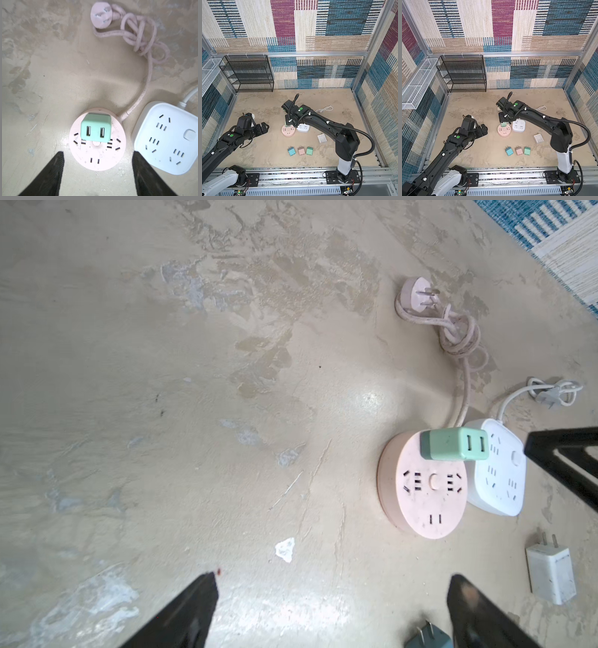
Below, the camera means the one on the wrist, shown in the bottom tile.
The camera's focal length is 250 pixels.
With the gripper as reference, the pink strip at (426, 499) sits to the right.
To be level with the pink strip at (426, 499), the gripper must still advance 12 cm.
